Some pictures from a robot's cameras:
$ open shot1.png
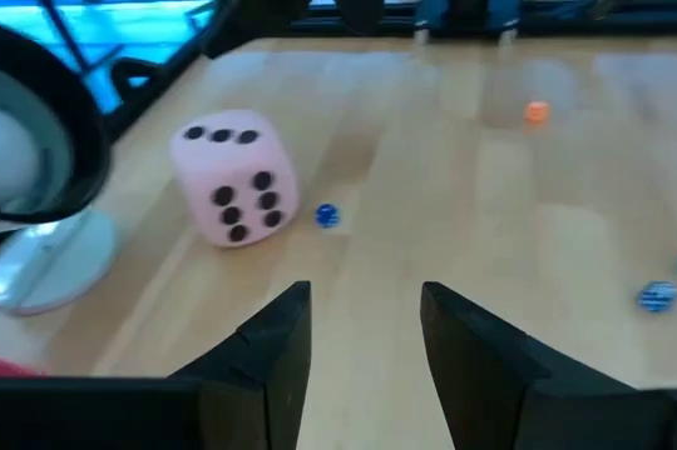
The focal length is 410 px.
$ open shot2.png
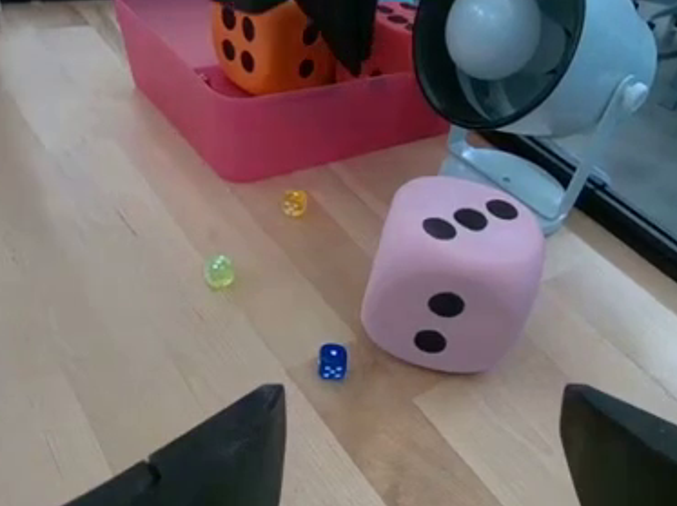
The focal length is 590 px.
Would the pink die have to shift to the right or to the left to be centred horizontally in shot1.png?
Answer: Right
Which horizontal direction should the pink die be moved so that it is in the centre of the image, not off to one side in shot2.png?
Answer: Left
